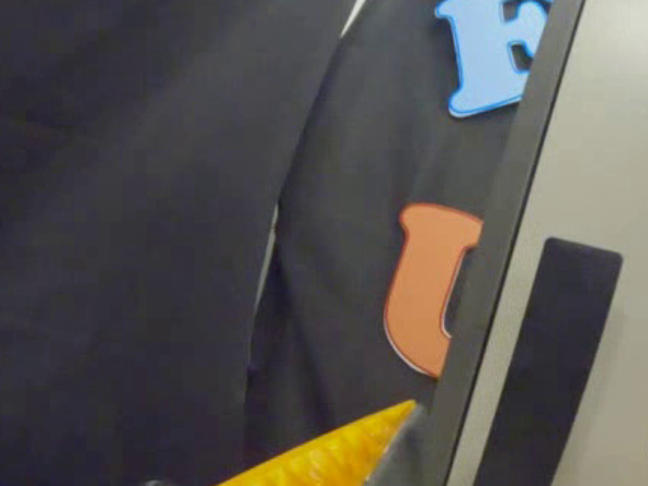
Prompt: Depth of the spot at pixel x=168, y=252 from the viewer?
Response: That's 89.0 cm.

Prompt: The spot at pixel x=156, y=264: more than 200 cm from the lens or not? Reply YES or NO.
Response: NO

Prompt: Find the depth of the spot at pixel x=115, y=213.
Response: About 85.4 cm from the camera.

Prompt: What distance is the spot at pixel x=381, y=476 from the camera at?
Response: It's about 10.6 cm away.

